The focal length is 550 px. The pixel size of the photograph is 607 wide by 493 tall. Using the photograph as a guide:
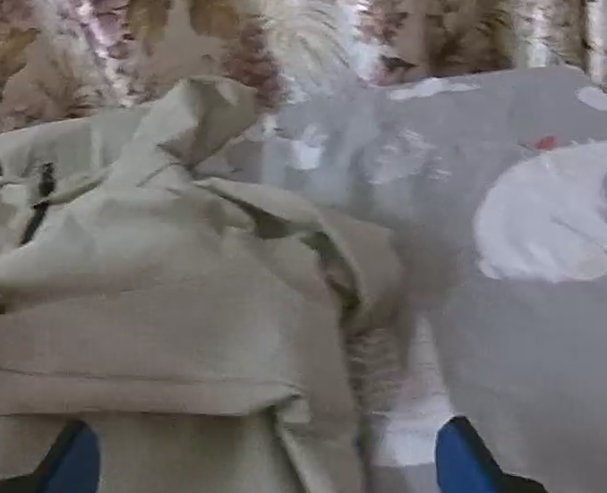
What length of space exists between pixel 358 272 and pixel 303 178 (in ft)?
0.493

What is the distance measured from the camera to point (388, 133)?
40.1 cm

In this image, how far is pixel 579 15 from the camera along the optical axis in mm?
447

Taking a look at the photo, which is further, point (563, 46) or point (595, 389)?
point (563, 46)

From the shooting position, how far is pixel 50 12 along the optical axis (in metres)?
0.543

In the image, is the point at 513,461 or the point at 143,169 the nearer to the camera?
the point at 513,461

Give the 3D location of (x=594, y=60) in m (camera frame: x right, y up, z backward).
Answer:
(0.292, 0.187, -0.472)

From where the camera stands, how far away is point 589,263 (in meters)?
0.258

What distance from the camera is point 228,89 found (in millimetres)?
461

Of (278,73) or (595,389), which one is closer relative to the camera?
(595,389)

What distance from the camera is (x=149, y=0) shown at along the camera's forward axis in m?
0.498

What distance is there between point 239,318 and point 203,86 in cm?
30.0

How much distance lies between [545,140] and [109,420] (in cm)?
32.4

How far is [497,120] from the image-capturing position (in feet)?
1.276

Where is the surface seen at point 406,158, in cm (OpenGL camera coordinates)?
(7.0, 6.0, -36.9)

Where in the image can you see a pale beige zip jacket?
(175, 386)

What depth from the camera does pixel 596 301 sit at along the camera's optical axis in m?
0.237

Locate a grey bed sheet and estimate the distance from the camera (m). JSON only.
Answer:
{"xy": [577, 386], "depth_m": 0.206}

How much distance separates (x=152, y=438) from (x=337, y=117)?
30.5 centimetres
